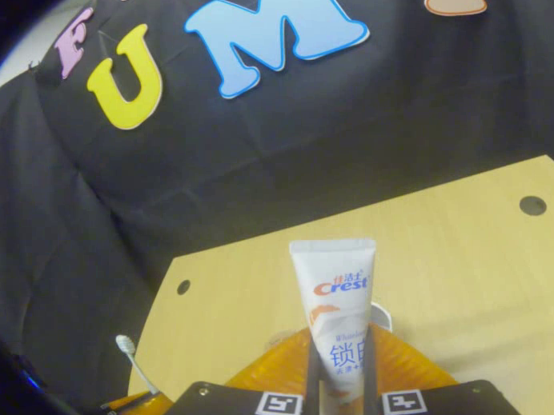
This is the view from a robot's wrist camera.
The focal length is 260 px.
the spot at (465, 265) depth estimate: 31.2 centimetres
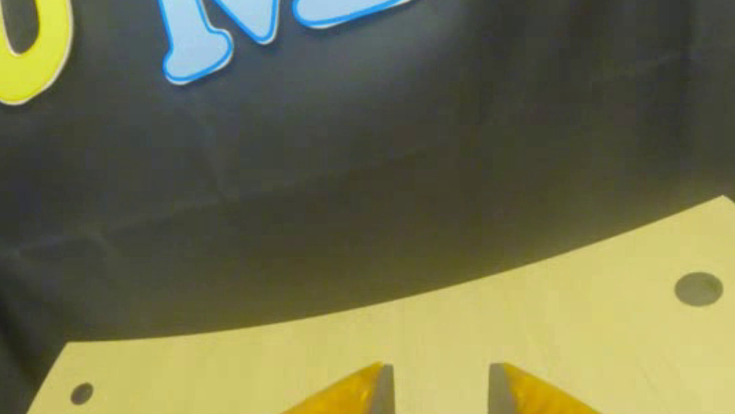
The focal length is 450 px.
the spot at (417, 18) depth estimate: 43.7 centimetres
